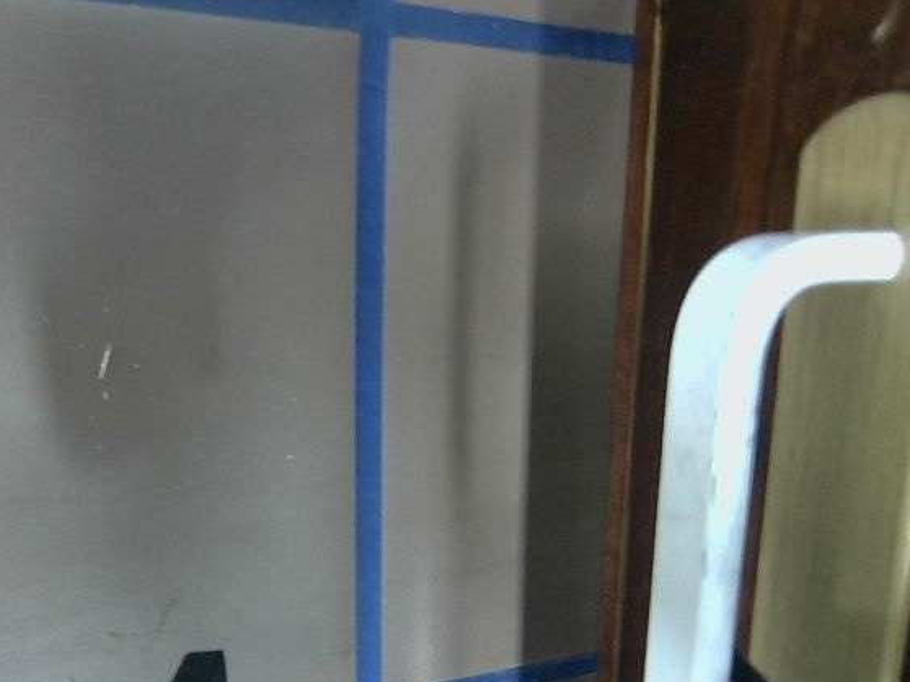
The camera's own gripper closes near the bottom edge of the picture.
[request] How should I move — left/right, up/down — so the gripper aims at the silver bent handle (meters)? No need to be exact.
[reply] right 0.04 / up 0.08
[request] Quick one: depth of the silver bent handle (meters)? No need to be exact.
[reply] 0.12
